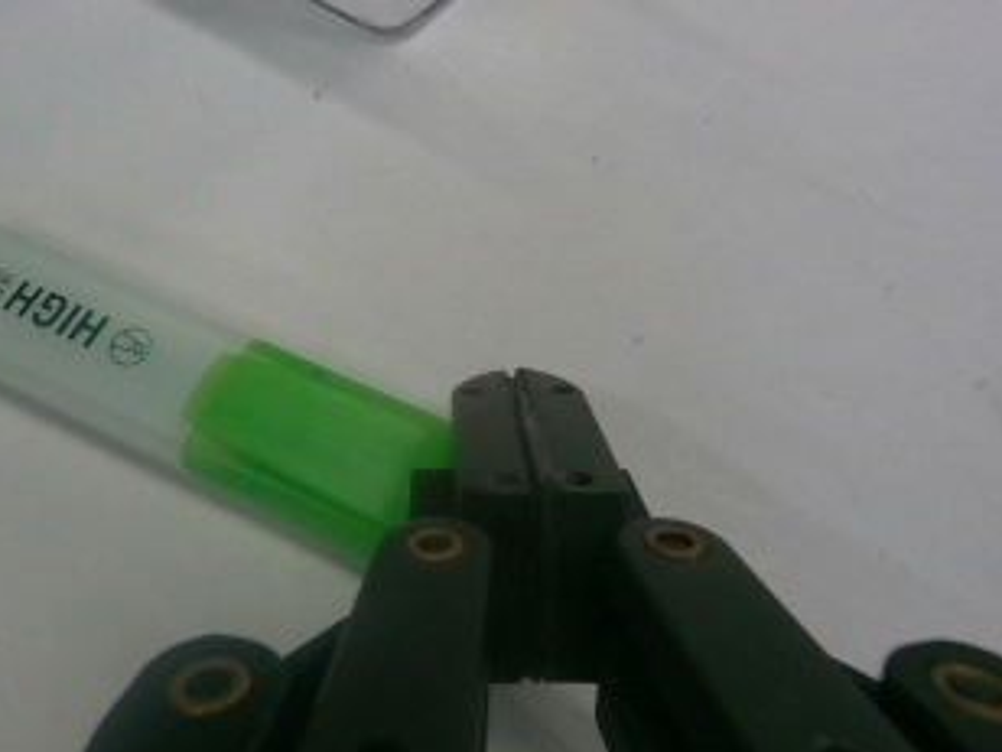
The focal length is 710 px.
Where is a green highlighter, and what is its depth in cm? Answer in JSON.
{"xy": [235, 411], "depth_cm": 10.6}
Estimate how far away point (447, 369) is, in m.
0.125
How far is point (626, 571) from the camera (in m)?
0.067
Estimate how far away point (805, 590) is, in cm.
10.6
